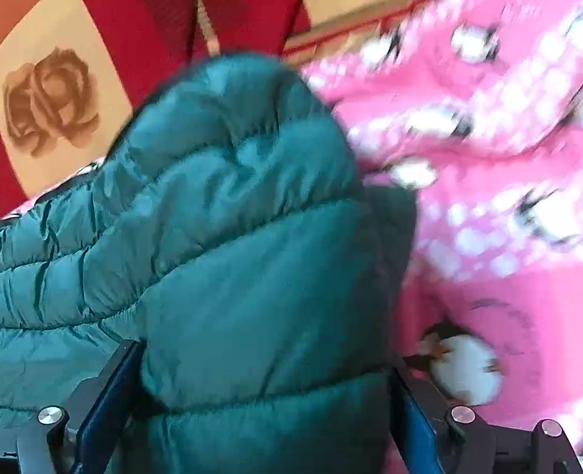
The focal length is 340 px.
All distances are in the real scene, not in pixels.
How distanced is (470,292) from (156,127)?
0.169 meters

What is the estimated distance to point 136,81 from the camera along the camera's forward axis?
0.342 meters

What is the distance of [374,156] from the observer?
23.6cm

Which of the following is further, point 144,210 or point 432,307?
point 432,307

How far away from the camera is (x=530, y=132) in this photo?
20.0 cm

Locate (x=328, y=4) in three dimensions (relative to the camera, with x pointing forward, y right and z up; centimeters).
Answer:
(29.2, 4.5, 24.0)

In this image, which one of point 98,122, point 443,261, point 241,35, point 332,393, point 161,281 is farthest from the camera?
point 98,122

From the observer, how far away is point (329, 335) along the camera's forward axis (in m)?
0.082

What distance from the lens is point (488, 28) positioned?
21.9 cm

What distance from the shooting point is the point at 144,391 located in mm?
94

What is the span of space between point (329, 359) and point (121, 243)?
8.7 cm

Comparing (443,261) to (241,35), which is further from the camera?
(241,35)

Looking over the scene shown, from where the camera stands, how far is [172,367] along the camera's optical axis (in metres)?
0.091

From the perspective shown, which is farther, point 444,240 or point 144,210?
point 444,240

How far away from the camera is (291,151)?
0.105m

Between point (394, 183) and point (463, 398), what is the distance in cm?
14.8

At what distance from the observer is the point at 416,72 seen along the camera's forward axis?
26.6 cm

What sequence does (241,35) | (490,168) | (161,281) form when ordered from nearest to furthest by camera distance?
(161,281) → (490,168) → (241,35)

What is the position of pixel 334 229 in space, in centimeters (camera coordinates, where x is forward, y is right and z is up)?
(9.5, 1.2, 0.2)

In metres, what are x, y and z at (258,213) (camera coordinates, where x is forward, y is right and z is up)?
(0.099, -0.010, 0.007)

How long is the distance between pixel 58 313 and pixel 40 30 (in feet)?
1.443

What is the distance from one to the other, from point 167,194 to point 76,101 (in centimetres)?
37.9

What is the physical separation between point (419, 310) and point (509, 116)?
0.566 ft
